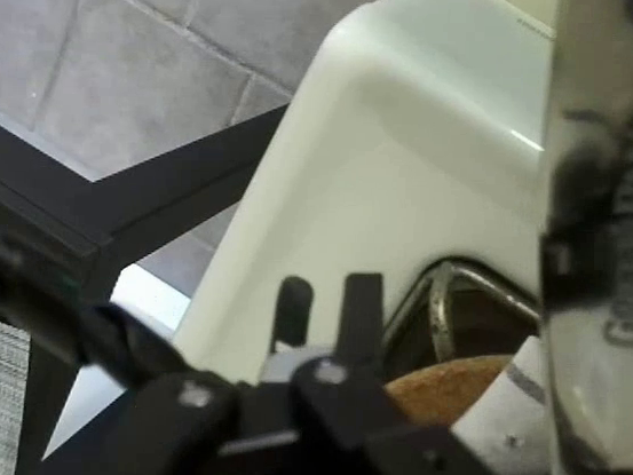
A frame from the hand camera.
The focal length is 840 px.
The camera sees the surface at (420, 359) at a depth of 13.1 in.
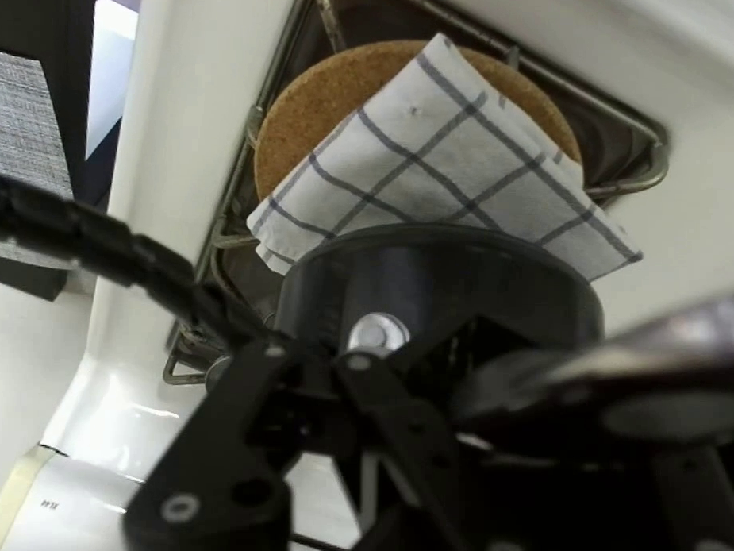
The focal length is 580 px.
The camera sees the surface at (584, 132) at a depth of 13.2 in.
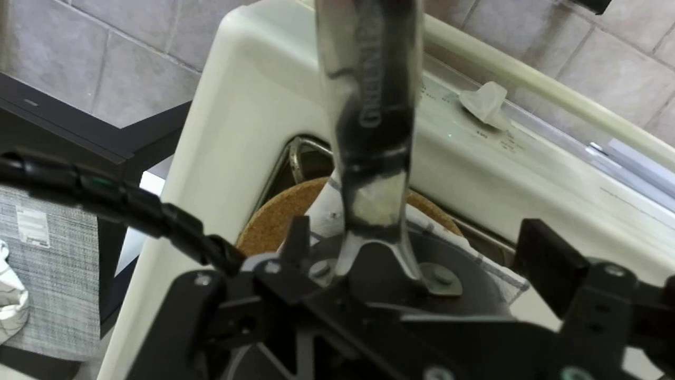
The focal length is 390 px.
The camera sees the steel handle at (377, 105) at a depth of 5.6 in.
